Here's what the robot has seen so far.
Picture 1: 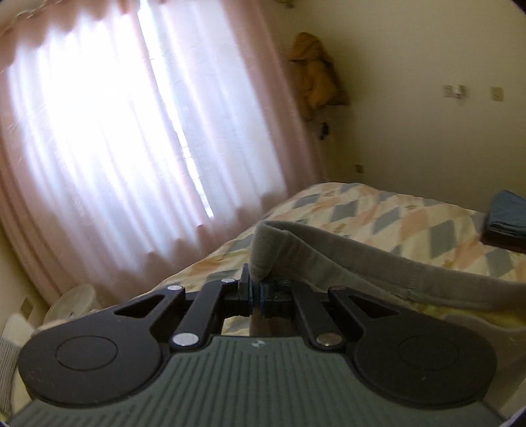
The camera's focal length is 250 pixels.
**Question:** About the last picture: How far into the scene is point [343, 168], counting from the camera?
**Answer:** 8.2 feet

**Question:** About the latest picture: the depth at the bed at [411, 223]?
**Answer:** 3.0 feet

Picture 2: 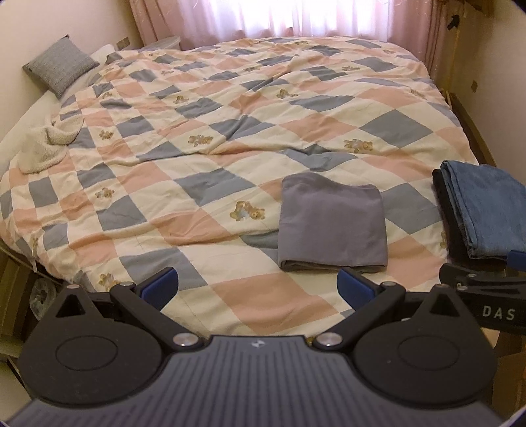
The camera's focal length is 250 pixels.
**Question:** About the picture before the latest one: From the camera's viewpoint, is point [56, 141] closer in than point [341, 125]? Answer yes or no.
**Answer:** Yes

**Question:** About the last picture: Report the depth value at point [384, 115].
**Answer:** 2.1 feet

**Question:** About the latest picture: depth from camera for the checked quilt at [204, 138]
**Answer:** 2.4 feet

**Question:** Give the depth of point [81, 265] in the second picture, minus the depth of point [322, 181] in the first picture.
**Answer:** -6.0 feet

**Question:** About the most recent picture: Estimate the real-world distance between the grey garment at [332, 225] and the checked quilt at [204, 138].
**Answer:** 1.6 feet

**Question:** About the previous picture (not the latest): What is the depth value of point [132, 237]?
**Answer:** 5.3 feet

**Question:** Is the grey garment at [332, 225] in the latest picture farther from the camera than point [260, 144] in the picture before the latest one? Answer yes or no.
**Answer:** No

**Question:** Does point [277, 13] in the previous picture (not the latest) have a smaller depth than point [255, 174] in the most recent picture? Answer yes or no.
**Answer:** No

